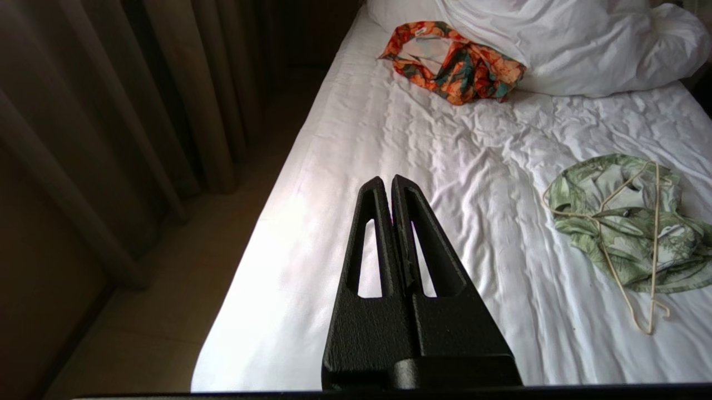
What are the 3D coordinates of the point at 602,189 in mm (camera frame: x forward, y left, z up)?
(752, -525, 33)

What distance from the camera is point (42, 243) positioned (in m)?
1.030

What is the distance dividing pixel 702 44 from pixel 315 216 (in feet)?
4.473

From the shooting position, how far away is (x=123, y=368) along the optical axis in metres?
1.079

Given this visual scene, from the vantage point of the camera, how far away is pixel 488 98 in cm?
107.9

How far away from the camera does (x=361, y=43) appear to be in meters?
1.291

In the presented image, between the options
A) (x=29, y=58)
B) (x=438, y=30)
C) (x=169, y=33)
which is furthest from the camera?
(x=438, y=30)

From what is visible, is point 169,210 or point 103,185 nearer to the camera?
point 103,185

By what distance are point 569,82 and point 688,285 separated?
0.660 m

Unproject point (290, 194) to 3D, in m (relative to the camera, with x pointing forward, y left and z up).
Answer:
(0.780, 0.144, 0.023)

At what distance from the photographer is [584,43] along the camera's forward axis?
101.9cm

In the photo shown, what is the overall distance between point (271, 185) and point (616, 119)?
127.2 cm

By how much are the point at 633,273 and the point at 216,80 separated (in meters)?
1.349

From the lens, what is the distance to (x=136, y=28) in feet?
3.093

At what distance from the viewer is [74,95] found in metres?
0.733

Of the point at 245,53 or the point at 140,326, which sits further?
the point at 245,53

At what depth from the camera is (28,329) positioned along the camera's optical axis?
1.029 m

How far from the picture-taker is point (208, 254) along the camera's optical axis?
133.1cm

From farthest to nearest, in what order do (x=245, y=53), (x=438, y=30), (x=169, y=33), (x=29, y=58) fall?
(x=245, y=53), (x=438, y=30), (x=169, y=33), (x=29, y=58)

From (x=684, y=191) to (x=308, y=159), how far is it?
889 millimetres

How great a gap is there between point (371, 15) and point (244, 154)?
824 mm

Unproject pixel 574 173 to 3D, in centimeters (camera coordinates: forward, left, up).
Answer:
(79.9, -49.2, 7.2)

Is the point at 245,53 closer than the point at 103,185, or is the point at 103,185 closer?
the point at 103,185
